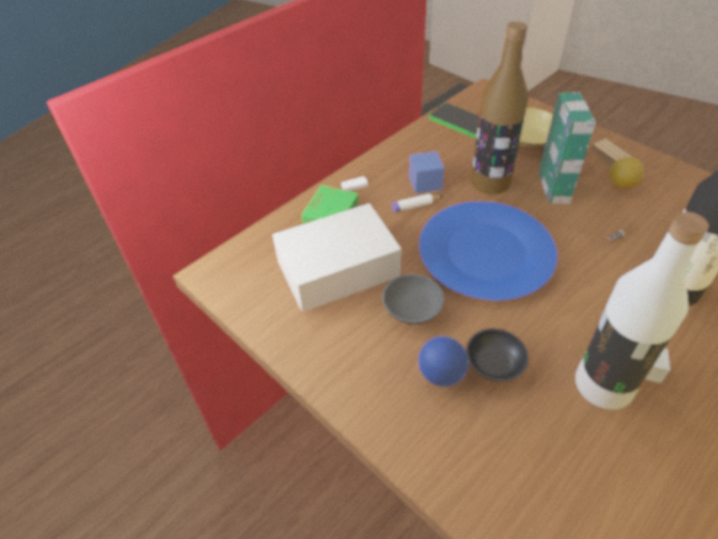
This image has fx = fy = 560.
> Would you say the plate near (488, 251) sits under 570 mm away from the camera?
No
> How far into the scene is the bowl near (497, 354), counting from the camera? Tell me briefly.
Around 795 mm.
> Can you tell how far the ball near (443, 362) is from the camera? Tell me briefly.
724 mm, roughly.
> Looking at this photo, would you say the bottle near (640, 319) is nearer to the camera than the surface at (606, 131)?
Yes
